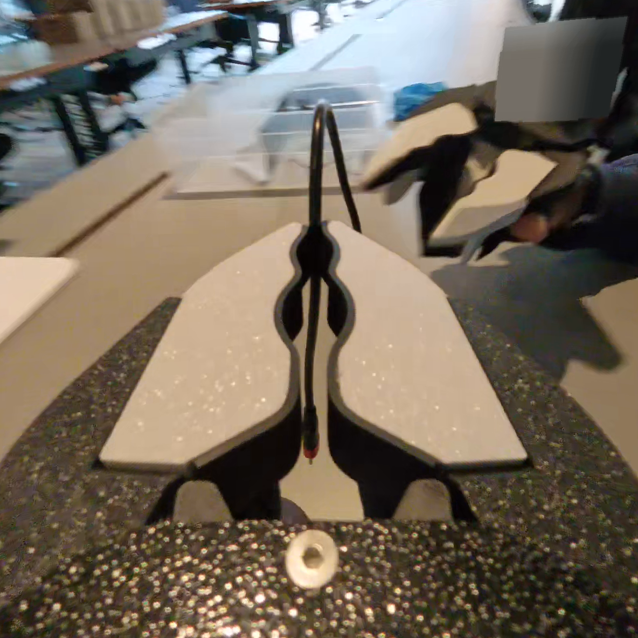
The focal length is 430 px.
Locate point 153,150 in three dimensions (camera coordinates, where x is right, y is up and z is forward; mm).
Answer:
(-287, 299, 717)

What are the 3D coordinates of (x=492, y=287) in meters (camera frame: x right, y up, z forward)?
(0.151, 0.032, 0.377)

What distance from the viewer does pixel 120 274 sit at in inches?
17.46

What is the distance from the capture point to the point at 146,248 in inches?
18.78

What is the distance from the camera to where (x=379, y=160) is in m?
0.224

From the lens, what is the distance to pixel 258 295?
9.5 cm

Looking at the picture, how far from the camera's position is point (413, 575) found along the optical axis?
2.04 inches

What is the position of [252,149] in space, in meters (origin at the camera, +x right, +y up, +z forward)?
(-0.083, 0.217, 0.517)

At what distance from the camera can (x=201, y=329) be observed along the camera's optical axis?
0.087m

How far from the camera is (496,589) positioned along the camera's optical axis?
0.166 ft

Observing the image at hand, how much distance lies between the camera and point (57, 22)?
2.102 metres

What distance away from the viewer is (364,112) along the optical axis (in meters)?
0.467
